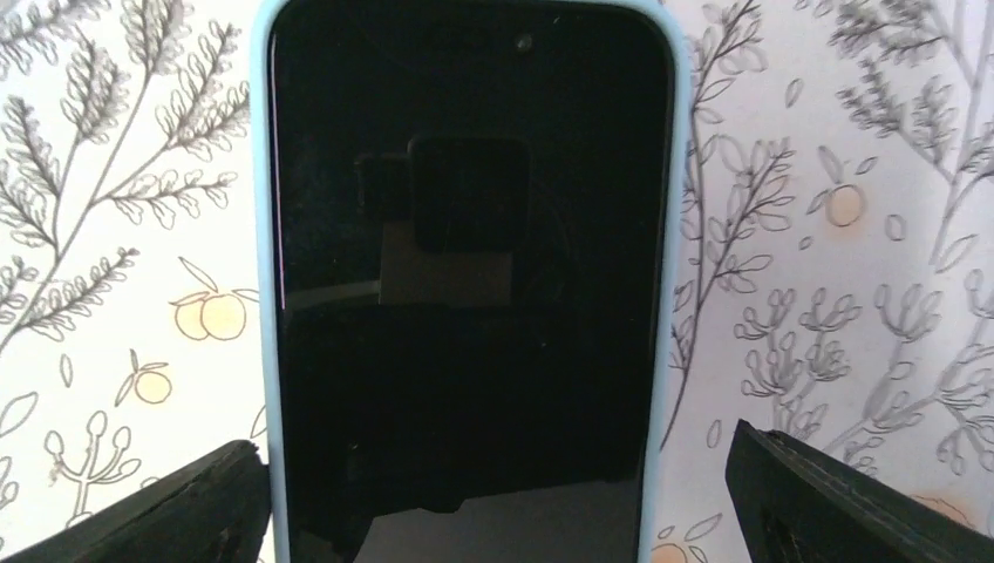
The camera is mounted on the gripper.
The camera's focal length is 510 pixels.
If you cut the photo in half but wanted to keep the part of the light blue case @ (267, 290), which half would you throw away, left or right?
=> Right
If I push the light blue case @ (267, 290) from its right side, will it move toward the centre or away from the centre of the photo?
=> Away from the centre
